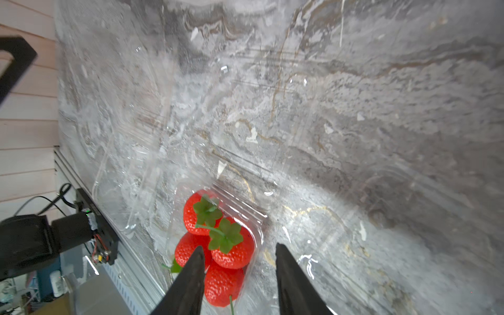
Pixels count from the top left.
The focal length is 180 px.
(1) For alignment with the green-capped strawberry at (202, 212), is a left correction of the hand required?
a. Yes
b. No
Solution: a
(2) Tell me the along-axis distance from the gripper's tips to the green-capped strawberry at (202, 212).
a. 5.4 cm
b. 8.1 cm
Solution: a
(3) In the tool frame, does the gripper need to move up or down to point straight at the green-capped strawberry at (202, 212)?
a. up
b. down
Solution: b
